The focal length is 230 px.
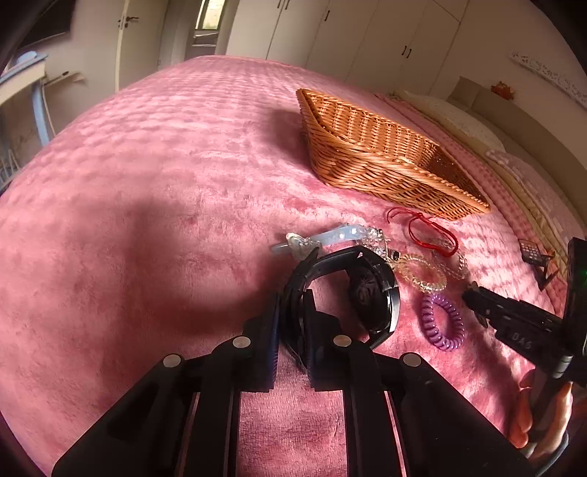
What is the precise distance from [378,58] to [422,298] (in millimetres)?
2356

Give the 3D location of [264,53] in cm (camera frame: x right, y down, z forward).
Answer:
(-24.7, -162.3, 142.2)

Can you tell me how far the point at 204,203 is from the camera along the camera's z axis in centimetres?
15.8

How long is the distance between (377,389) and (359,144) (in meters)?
0.171

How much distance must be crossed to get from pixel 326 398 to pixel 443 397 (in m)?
0.069

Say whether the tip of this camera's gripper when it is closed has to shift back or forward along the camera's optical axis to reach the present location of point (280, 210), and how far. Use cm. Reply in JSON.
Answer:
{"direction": "forward", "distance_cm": 4.6}

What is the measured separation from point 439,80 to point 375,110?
2.008 metres

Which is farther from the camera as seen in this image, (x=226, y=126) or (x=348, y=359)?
(x=226, y=126)

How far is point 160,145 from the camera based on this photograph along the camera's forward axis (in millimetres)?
191

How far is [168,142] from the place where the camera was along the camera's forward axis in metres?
0.199

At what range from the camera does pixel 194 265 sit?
0.124 metres

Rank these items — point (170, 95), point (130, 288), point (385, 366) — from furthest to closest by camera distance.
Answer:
point (170, 95) → point (130, 288) → point (385, 366)

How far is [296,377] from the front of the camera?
10.1 centimetres

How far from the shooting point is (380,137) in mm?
325

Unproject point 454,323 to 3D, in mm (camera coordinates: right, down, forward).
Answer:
(139, 70, 149)

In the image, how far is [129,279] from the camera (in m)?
0.104

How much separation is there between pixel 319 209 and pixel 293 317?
11.2cm

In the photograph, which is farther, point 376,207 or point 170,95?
point 170,95

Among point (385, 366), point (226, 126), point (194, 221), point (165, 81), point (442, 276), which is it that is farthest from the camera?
point (165, 81)

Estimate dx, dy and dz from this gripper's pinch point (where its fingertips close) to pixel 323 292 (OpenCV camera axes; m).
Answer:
(0.019, -0.003, 0.008)

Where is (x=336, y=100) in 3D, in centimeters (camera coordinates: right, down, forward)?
(6.5, -21.4, 28.6)

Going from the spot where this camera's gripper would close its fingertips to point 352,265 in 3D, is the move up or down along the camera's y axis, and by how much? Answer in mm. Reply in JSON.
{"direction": "up", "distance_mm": 21}

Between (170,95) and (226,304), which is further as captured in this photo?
(170,95)

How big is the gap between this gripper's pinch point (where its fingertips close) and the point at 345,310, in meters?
0.034

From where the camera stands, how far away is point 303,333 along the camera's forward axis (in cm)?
9.7

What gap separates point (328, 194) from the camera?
0.213 meters

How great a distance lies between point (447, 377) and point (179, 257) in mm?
204
